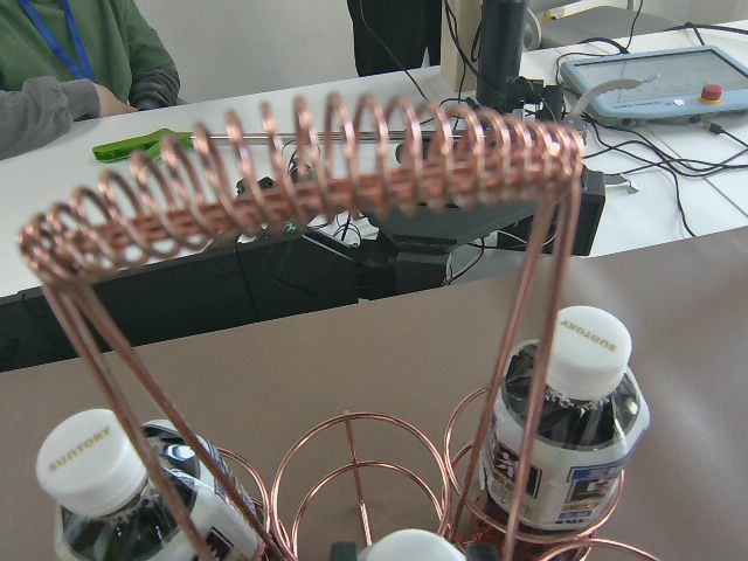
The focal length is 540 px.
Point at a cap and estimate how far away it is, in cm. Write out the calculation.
Location: (89, 466)
Opposite edges: (61, 423), (113, 511)
Size in pixels = sqrt((113 - 61)^2 + (511 - 423)^2) = 102 px
True size: about 3.3 cm
Distance = focal length * true size / size in pixels = 540 * 3.3 / 102 = 17.5 cm
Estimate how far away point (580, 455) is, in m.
0.204
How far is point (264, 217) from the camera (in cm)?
8.8
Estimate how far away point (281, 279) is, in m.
0.529
